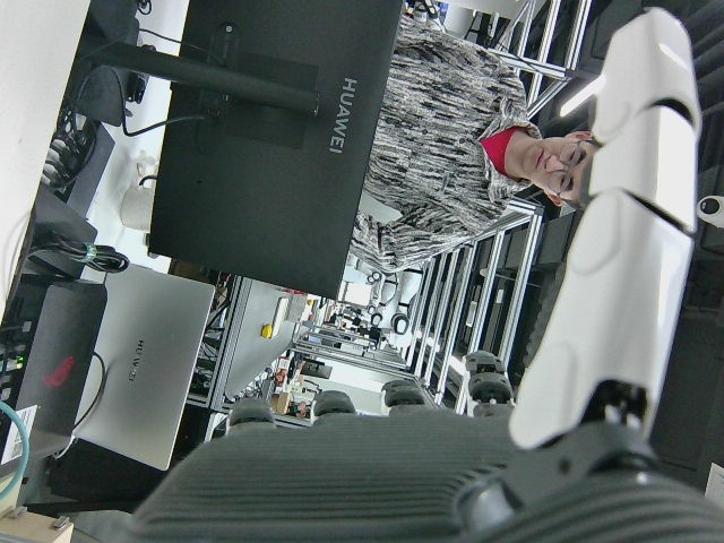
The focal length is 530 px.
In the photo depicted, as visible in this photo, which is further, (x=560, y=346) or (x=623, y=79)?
(x=623, y=79)

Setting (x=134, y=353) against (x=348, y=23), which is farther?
(x=134, y=353)

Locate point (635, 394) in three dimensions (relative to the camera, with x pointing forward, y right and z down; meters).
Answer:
(0.079, 0.041, 0.018)

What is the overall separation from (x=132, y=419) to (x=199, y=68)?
0.576m

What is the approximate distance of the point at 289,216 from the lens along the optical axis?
2.566 ft

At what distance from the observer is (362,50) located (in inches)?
29.52

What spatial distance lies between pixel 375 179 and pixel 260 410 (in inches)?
48.70

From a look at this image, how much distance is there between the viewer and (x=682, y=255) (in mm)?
90

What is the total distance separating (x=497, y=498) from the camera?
8.0 centimetres

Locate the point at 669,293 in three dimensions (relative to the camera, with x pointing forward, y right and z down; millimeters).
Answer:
(86, 50, 3)

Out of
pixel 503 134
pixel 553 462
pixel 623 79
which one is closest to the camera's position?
pixel 553 462

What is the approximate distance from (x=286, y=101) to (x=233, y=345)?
1.608m

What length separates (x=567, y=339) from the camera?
0.281 ft

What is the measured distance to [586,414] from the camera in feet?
0.258

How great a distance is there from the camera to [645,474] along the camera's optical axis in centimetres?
7.1

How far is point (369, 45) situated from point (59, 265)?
1.757 ft

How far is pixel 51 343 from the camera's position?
0.724 m

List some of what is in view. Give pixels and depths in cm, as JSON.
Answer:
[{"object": "person", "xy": [453, 126], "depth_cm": 133.0}]
